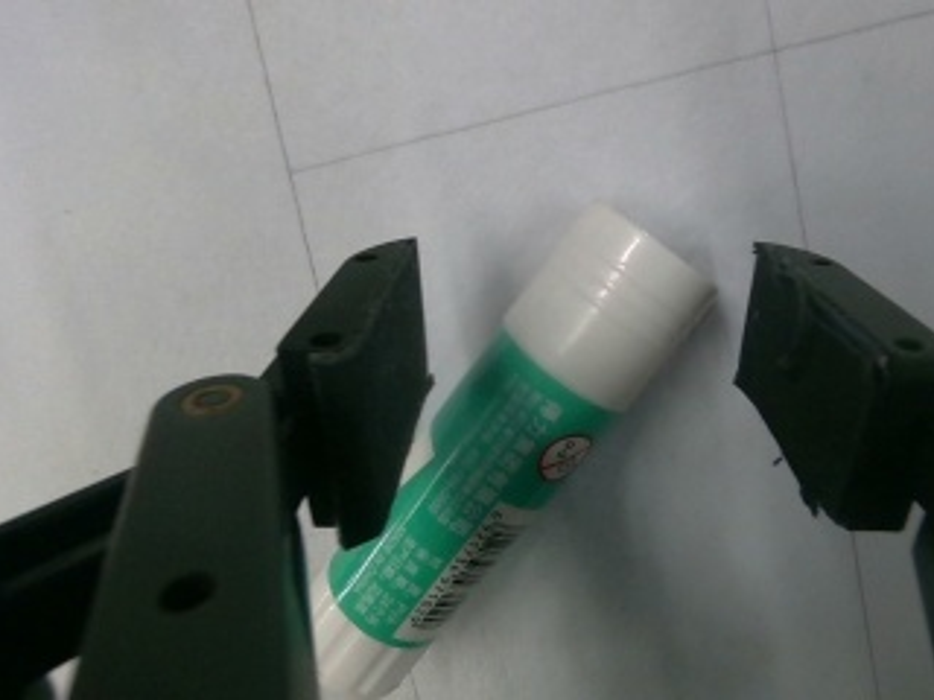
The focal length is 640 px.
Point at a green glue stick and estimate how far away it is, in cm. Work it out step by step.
Pixel: (614, 301)
Opposite edges: (435, 420), (542, 506)
Span in pixels = √((542 − 435)² + (506 − 420)²) = 137 px
Actual span ≈ 2.3 cm
Depth = focal length × actual span ÷ span in pixels = 640 × 2.3 ÷ 137 = 10.7 cm
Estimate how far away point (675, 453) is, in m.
0.121
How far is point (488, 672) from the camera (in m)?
0.134
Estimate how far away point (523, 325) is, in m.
0.102
